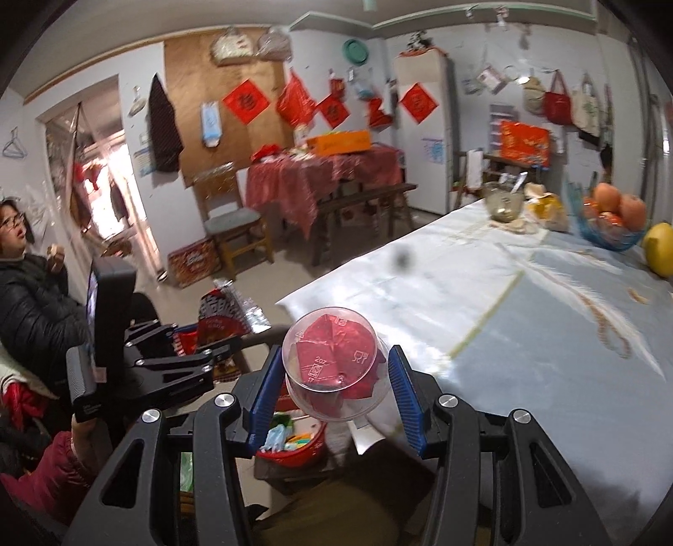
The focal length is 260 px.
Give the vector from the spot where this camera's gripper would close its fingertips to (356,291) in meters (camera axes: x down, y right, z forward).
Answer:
(-0.030, 0.022, 0.200)

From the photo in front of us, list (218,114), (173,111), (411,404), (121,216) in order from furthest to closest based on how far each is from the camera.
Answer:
1. (121,216)
2. (218,114)
3. (173,111)
4. (411,404)

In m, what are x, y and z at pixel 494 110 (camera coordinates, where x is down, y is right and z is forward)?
(-1.569, 1.393, 1.589)

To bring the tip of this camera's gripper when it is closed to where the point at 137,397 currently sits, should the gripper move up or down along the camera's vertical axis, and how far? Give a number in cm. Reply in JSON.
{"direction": "down", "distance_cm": 3.7}

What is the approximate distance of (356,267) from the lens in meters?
0.38

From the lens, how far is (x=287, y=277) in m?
1.79

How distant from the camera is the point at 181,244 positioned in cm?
185.7

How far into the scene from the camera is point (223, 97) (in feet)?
5.11

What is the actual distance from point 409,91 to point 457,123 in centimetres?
56.8

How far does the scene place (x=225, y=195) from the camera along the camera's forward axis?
75.56 inches

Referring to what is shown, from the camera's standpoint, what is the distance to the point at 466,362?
0.21 m

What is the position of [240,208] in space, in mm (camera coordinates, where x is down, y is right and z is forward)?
(-674, -840, 2046)

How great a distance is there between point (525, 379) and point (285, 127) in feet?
8.23

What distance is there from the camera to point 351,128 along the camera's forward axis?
2.49 m

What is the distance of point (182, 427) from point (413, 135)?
279.5 centimetres

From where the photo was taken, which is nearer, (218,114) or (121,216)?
(218,114)

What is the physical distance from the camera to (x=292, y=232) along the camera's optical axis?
8.060ft

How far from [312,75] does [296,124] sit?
0.63 m

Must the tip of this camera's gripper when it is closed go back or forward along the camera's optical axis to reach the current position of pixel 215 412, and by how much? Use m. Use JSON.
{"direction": "back", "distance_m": 0.064}

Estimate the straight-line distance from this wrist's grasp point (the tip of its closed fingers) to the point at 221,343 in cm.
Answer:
14.3

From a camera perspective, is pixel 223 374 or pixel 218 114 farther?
pixel 218 114

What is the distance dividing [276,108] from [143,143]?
1.21m

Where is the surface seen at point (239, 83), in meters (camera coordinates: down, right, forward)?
(-1.722, -0.842, 1.566)

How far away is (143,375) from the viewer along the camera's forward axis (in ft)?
0.47

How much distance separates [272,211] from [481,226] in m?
1.63

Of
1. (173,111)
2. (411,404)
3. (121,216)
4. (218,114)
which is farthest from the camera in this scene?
(121,216)

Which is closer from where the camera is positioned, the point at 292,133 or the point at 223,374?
the point at 223,374
